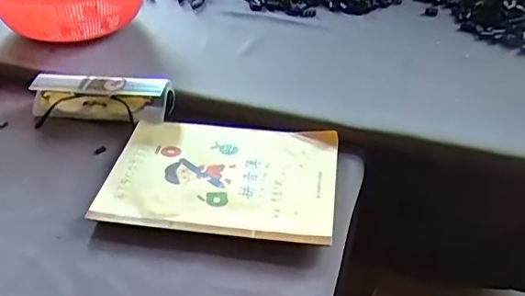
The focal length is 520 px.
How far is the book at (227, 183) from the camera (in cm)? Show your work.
Endpoints: (96, 194), (334, 209)
True span ~ 22.0 cm
Span in pixels = sqrt((334 - 96)**2 + (209 - 194)**2) = 238 px
Depth = focal length * true span / span in pixels = 520 * 22.0 / 238 = 48.1 cm
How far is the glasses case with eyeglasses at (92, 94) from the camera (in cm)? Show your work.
Endpoints: (28, 89), (175, 94)
True span ~ 15.9 cm
Span in pixels = sqrt((175 - 28)**2 + (94 - 89)**2) = 147 px
Depth = focal length * true span / span in pixels = 520 * 15.9 / 147 = 56.2 cm
